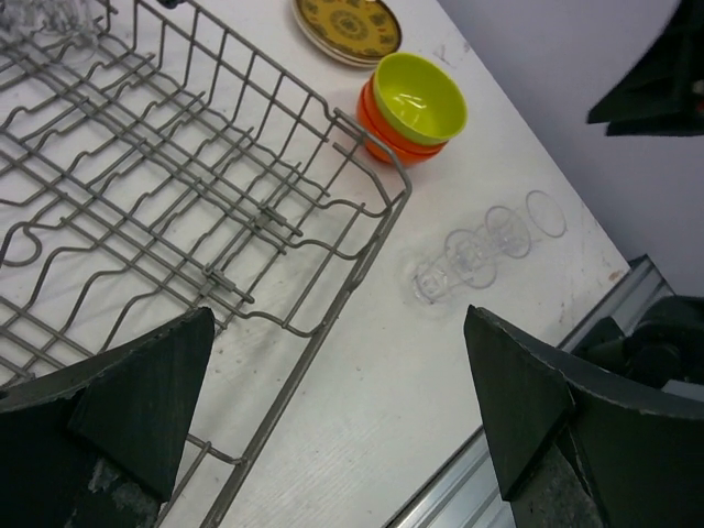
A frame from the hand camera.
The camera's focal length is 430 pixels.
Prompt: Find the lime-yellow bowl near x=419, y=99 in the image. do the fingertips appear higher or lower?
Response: Lower.

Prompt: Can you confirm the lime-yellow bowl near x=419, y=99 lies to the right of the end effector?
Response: Yes.

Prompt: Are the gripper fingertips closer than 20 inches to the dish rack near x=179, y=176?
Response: Yes.

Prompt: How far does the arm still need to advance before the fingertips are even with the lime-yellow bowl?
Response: Approximately 15.8 inches.

